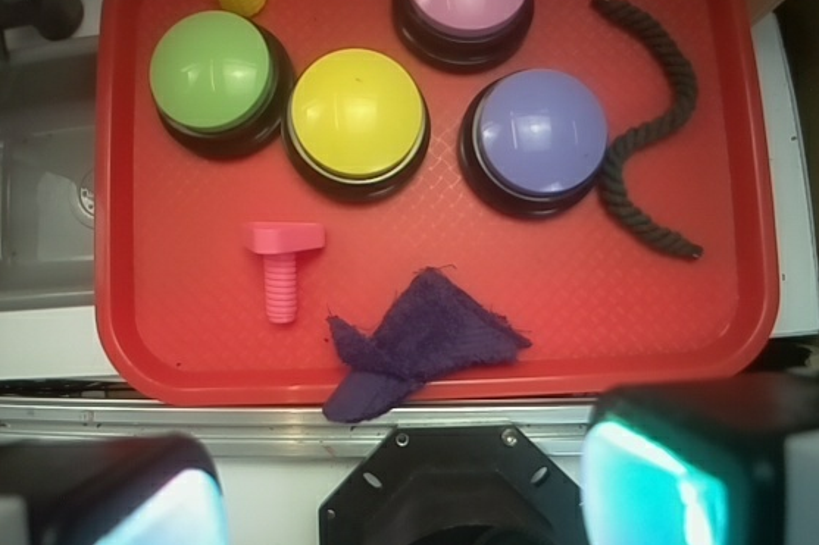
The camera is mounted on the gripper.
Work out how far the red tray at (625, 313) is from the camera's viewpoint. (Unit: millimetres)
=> Around 296 mm
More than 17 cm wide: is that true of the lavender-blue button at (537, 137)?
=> No
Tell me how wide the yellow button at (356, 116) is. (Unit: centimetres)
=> Around 7.6 cm
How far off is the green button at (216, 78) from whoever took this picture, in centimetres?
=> Around 26.8 cm
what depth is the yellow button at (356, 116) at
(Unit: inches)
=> Around 10.4 in
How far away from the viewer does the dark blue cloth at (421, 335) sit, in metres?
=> Around 0.272 m
